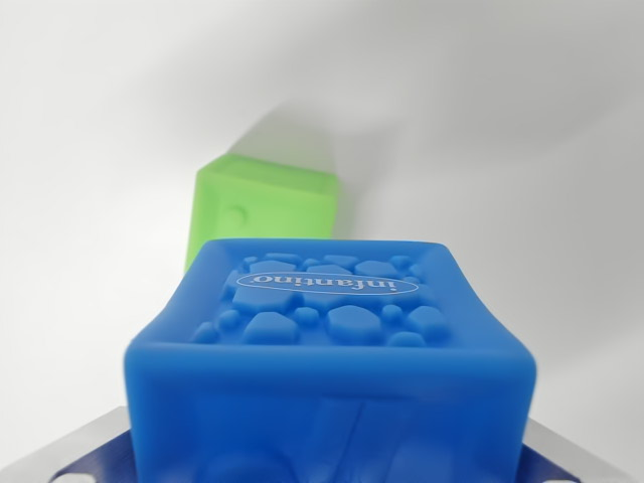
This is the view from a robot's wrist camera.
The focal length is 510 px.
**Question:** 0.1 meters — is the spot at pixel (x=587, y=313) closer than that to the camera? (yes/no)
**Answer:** No

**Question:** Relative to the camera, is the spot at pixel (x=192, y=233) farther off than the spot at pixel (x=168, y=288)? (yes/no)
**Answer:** No

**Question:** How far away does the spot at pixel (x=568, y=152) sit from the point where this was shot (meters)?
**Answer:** 0.235 meters

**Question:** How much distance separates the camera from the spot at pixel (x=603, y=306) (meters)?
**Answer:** 0.257 meters

